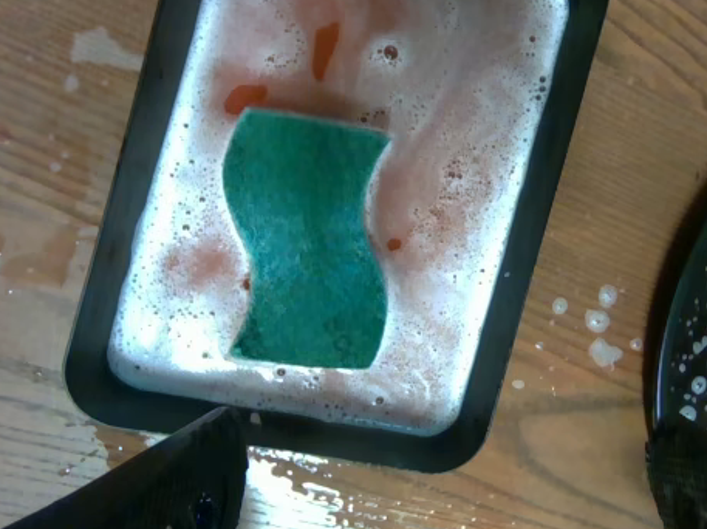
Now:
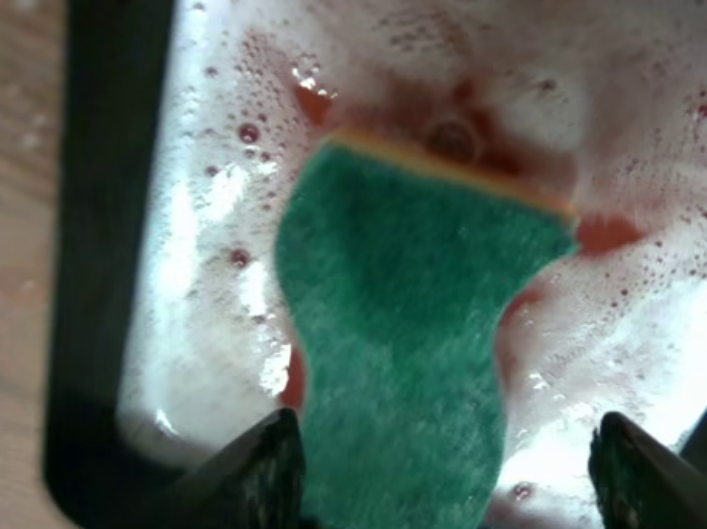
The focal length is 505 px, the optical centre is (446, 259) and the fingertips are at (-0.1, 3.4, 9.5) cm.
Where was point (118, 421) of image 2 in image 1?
[108, 356]
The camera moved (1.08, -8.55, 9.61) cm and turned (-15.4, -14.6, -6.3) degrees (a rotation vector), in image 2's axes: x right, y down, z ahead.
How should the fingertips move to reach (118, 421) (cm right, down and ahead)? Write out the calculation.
In image 1: (108, 356)
Lens distortion: small
Corrected for the turn = (108, 356) rotated by (15.4, 14.6, 6.3) degrees = (271, 189)
Shift in y = 189 - 421 = -232 px
Pixels from centre = 189 - 259 = -70 px
Depth = (focal length × move down - pixels from centre × move ahead) / shift = (505 × (-8.55) - (-70) × 9.61) / (-232) = (-4317.75 - (-672.7)) / (-232) = -3645.05 / (-232) = 15.7 cm
Right of the camera ≈ -10.4 cm
Down from the camera ≈ 5.1 cm
From the fingertips = (right, down, depth) - fingertips = (-10.4, 5.1, 15.7) - (-0.1, 3.4, 9.5) = (-10.3, 1.7, 6.2) cm
If I closed now, would that point be between the fingertips? no
